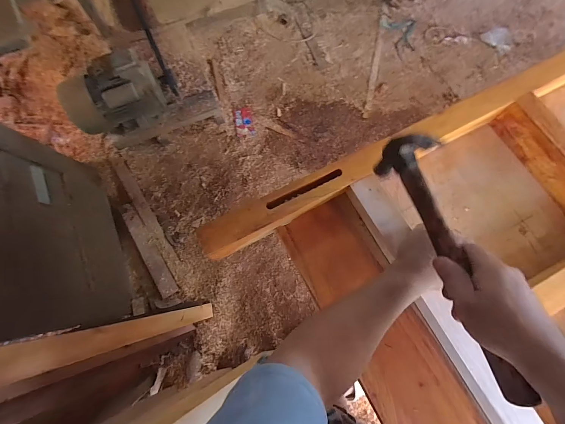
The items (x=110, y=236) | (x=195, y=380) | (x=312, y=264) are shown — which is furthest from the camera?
(x=110, y=236)

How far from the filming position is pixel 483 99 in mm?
535

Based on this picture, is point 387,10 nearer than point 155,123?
No

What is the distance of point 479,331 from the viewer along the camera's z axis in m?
0.289

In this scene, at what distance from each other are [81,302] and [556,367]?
1.464 meters

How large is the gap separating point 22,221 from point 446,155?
128.5 centimetres

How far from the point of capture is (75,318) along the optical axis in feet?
3.849

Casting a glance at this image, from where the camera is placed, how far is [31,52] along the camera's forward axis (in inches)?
63.56

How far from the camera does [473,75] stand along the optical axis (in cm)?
161.2

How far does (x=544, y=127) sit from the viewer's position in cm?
52.5

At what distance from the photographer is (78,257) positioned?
3.755 ft

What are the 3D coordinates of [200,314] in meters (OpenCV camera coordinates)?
(-0.359, 0.450, 1.219)

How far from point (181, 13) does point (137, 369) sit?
5.705ft

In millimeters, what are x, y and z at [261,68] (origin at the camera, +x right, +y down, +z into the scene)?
(-125, -852, 1655)

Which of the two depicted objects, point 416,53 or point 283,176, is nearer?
point 283,176

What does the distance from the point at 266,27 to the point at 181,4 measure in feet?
1.600

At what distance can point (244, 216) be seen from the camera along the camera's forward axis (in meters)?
0.471

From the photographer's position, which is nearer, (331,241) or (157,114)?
(331,241)

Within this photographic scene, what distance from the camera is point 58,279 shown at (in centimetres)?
108.9

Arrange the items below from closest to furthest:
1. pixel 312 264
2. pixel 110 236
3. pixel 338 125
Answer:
pixel 312 264, pixel 110 236, pixel 338 125

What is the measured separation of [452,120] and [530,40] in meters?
1.794

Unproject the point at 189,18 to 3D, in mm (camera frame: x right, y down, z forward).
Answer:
(-513, -1062, 1530)

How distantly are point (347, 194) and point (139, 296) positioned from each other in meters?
1.164
